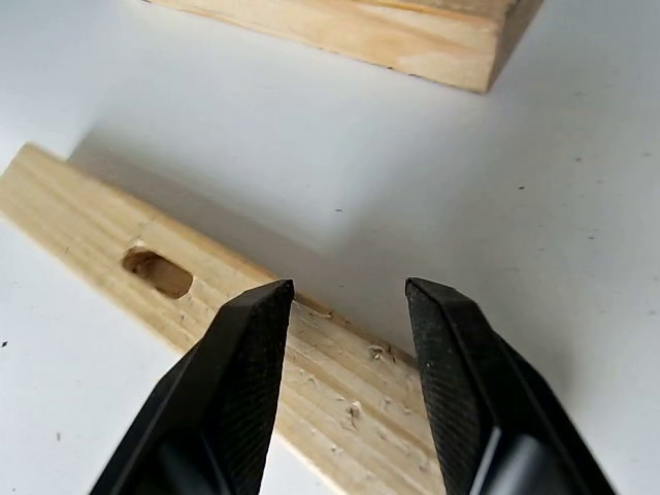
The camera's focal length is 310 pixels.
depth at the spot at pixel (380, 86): 14.1cm
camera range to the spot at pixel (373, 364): 9.5cm
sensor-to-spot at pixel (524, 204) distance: 11.2cm
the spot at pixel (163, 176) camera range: 15.6cm
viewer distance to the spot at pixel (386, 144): 13.2cm
